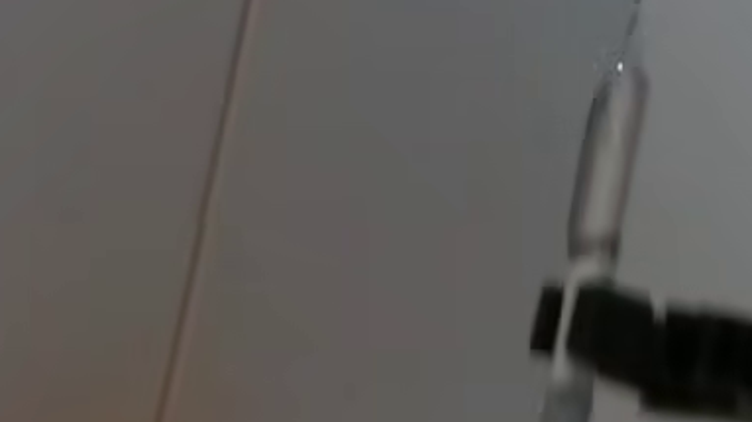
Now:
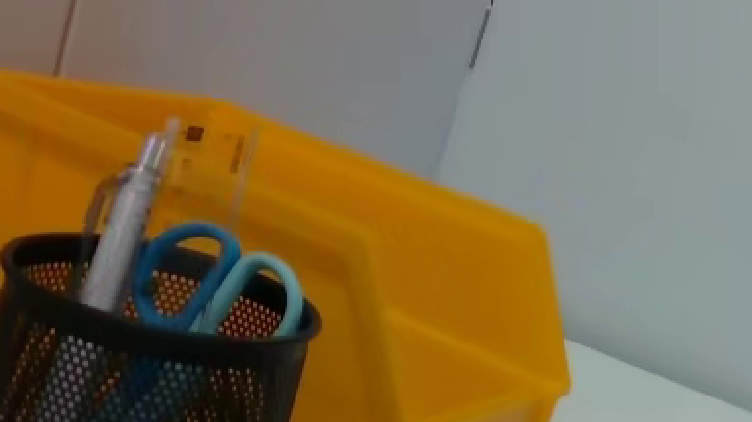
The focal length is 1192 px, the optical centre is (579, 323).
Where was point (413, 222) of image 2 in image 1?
out of view
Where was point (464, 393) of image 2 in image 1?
out of view
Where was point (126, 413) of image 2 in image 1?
out of view
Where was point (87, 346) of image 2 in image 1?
out of view
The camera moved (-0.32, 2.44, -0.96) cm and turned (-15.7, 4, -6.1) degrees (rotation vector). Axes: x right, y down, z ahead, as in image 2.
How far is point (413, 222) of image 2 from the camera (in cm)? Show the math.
Match in image 1: out of view, so can't triangulate
Estimated depth ~ 52.8 cm
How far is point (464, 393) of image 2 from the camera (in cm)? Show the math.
Match in image 1: out of view, so can't triangulate
Estimated depth ~ 52.1 cm
